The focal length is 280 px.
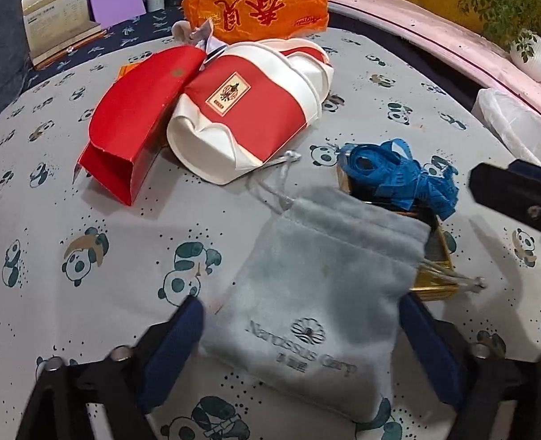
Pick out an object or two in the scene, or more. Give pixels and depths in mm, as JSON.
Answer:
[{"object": "orange bag", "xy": [260, 3], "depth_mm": 184}, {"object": "blue tape measure", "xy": [401, 175], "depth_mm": 123}, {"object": "grey pouch", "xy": [320, 300], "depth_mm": 114}, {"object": "red box", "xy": [138, 130], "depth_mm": 116}, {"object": "gold box", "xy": [437, 257], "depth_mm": 122}]

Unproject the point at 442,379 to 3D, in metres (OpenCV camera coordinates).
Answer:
(0.051, 0.050, 0.061)

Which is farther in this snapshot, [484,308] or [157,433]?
[484,308]

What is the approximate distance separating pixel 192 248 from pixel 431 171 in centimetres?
16.8

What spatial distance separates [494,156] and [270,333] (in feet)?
0.83

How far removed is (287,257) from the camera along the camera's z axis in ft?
0.41

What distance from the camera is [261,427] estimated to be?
0.285 ft

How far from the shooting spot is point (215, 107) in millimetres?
150

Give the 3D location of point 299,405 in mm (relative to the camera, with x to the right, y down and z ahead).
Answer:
(10, 75, 93)

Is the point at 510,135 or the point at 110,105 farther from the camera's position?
the point at 510,135

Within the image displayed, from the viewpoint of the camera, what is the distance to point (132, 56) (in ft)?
0.99

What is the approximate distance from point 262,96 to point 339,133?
0.220 ft

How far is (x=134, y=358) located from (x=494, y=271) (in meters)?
0.19

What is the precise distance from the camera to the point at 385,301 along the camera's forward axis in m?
0.11

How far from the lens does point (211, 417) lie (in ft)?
0.29

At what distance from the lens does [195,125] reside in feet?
0.44

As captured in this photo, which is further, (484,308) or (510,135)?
(510,135)

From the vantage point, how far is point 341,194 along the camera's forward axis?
0.418ft
